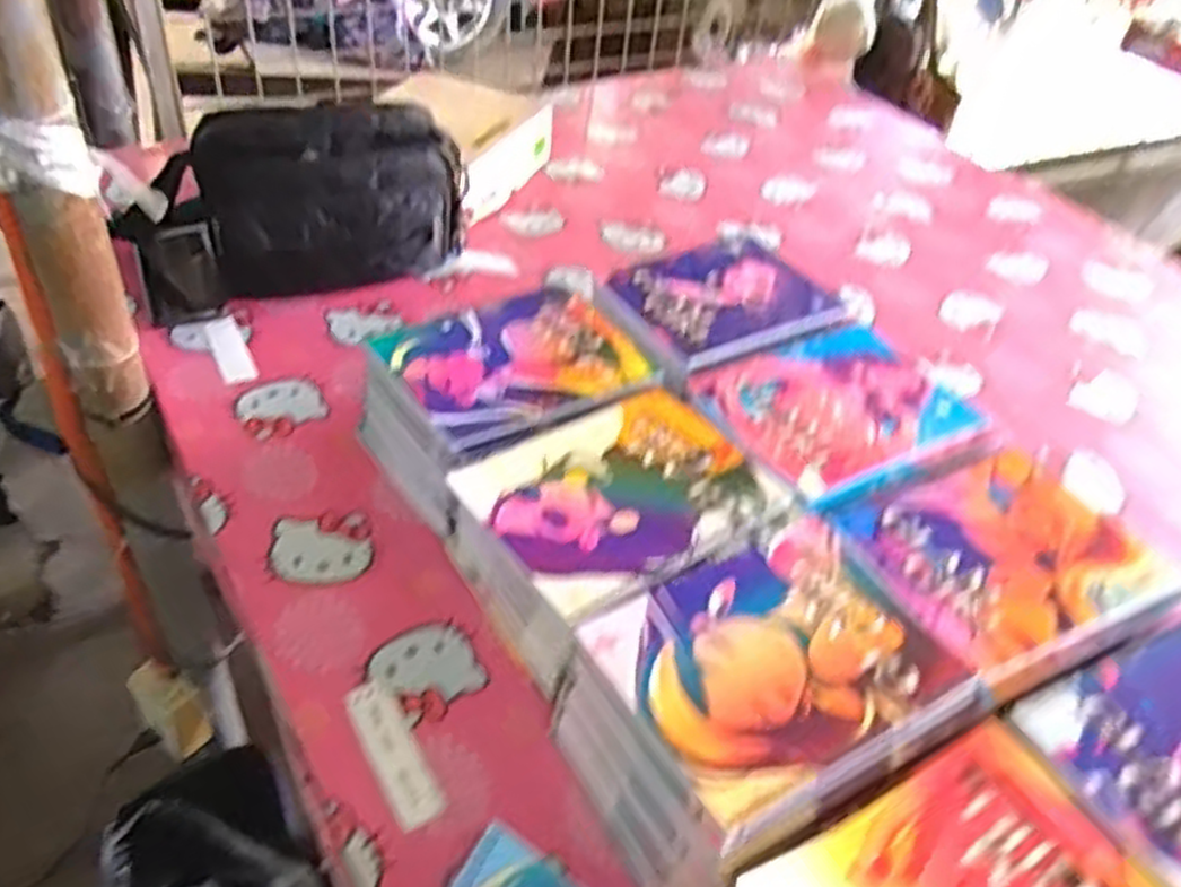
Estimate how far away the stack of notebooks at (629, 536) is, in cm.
66.0
